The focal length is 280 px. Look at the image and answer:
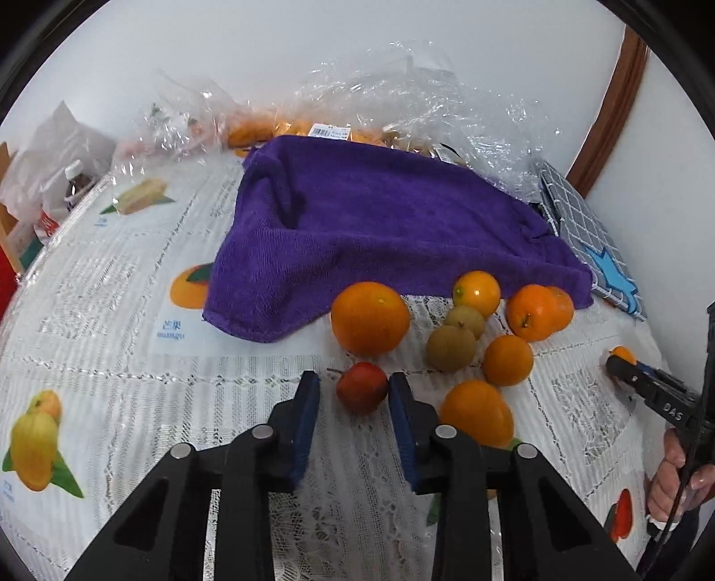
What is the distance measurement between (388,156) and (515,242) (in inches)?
7.32

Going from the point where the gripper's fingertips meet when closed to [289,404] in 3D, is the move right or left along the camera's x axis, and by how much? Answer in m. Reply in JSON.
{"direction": "left", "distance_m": 0.023}

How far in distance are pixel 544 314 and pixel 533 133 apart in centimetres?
31.4

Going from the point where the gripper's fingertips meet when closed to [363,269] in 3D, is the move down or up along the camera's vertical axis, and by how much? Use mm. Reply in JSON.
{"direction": "up", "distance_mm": 59}

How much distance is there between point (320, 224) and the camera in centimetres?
20.9

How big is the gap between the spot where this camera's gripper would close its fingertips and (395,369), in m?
0.027

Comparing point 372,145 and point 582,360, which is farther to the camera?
point 372,145

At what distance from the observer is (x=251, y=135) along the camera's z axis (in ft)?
1.033

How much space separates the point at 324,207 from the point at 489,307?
159mm

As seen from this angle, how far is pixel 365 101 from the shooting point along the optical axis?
343 millimetres

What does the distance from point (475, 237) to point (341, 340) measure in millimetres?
198

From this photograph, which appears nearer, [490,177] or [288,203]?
[288,203]

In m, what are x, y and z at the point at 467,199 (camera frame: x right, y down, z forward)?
(0.150, -0.146, 0.320)

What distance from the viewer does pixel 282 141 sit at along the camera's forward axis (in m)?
0.254

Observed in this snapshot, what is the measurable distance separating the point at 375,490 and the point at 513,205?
379 millimetres

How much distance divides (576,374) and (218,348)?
10.41 inches

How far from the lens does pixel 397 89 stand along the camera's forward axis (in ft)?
1.104

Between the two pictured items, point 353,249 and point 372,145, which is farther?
point 372,145

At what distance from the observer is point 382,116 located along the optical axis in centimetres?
35.4

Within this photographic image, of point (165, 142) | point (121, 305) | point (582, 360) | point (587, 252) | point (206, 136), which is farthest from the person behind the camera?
point (587, 252)

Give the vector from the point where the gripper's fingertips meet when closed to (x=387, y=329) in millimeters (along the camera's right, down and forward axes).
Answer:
(16, -26, 1)

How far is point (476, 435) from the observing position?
0.106m

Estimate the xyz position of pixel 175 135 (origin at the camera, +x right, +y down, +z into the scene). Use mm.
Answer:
(-201, -198, 214)

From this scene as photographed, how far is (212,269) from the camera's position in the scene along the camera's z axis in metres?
0.151

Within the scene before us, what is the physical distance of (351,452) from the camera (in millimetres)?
111

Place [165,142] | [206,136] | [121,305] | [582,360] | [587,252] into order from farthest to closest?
1. [587,252]
2. [206,136]
3. [165,142]
4. [582,360]
5. [121,305]

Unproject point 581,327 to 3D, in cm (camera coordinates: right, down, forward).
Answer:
(24.0, 1.8, 21.7)
